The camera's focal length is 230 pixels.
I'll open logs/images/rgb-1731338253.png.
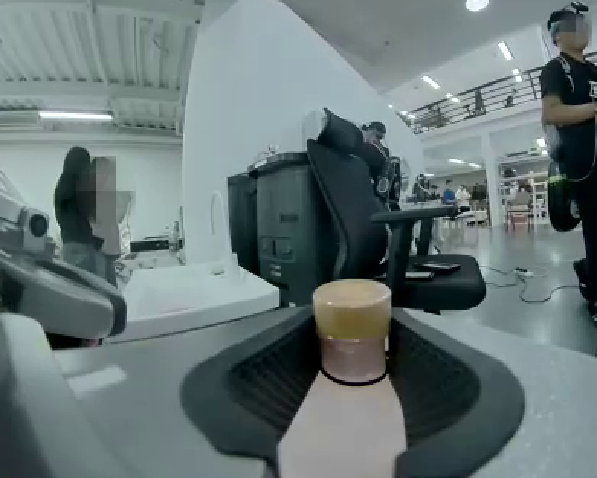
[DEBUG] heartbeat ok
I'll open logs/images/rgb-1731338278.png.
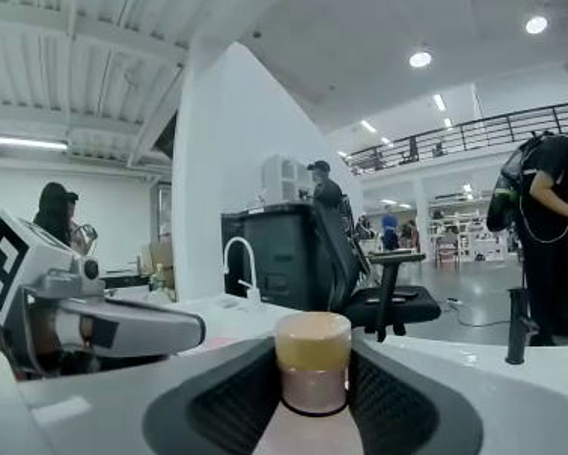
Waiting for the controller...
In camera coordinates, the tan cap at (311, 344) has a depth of 8.2 centimeters.
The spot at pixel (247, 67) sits 276.2 centimeters from the camera.
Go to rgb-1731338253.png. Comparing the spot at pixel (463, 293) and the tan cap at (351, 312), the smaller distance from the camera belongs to the tan cap at (351, 312).
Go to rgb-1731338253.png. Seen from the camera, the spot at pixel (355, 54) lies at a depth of 467.3 centimeters.
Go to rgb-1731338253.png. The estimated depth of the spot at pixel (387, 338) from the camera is 9.0 centimeters.
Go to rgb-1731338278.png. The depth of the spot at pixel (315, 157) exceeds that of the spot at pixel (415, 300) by 247.4 centimeters.
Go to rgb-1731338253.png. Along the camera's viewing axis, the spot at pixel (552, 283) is 108.9 centimeters out.
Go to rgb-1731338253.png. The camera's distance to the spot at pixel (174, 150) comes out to 382.9 centimeters.
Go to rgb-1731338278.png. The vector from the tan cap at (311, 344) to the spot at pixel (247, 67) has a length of 352.2 centimeters.
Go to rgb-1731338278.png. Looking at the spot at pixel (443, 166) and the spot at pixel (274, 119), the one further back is the spot at pixel (443, 166).
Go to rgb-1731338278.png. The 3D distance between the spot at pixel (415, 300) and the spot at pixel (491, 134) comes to 542.2 centimeters.
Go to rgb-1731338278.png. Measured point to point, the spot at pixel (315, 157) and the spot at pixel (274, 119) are 86.9 centimeters apart.
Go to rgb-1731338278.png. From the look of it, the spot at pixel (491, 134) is 369.6 centimeters from the camera.
